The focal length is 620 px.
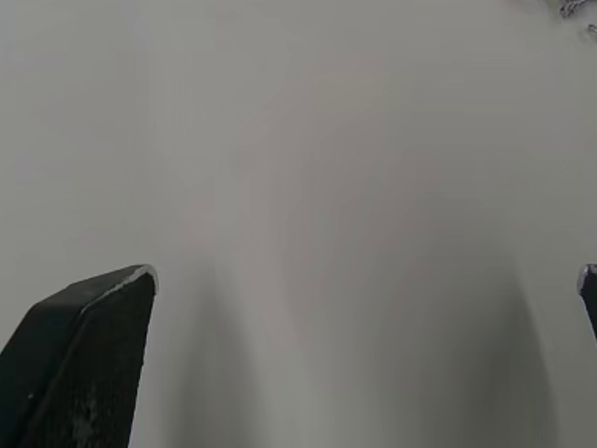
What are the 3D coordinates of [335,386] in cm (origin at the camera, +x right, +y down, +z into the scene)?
(0.7, 3.1, 11.8)

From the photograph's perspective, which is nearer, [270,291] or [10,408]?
[10,408]

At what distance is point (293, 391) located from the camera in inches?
4.68

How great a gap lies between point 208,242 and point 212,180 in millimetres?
14

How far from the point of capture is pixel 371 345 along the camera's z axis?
0.119 m

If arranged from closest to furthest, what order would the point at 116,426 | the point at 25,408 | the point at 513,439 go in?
1. the point at 25,408
2. the point at 116,426
3. the point at 513,439

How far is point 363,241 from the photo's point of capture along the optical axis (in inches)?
4.91

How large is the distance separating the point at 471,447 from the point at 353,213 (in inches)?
1.97

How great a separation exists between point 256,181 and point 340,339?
0.038 meters

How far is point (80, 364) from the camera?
6.9 cm

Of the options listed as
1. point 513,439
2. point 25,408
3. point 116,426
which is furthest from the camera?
point 513,439

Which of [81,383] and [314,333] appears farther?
[314,333]

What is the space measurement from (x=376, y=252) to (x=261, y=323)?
0.089ft

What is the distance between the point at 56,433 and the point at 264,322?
6.3 centimetres

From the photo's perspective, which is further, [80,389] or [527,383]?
[527,383]

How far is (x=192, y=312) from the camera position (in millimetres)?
126

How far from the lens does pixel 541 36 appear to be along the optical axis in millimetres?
136

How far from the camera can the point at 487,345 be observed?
0.115m

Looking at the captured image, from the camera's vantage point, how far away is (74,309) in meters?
0.073

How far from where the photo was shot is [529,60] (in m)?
0.135

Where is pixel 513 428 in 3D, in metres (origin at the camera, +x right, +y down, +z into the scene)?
(0.039, 0.037, 0.110)

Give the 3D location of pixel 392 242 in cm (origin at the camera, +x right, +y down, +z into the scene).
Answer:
(1.9, 0.4, 12.4)
